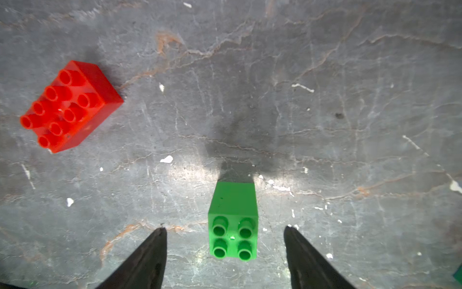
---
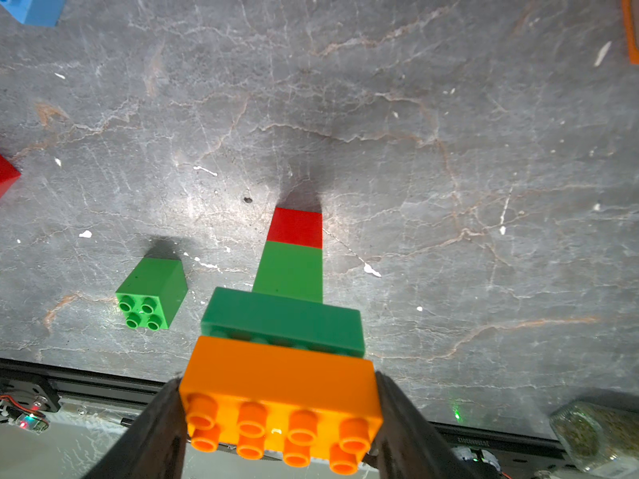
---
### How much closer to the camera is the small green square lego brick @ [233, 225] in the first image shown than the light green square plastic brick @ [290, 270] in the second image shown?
0.034 m

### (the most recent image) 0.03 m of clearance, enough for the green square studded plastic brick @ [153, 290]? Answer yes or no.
no

